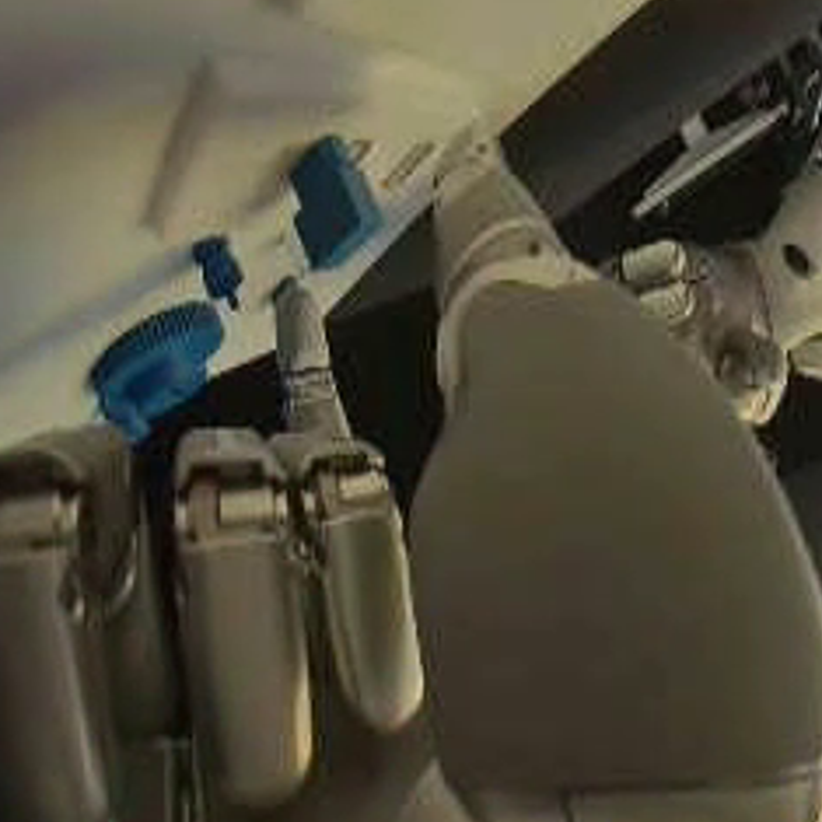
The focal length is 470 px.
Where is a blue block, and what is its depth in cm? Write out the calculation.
Position in the image: (334, 194)
Edge pixels: (296, 216), (370, 186)
Apparent size = √((370 − 296)² + (216 − 186)²) = 80 px
Real size ≈ 2.2 cm
Depth = focal length × real size ÷ apparent size = 470 × 2.2 ÷ 80 = 12.9 cm
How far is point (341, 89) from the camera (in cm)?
11.1
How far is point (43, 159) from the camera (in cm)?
6.8
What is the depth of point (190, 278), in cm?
15.9
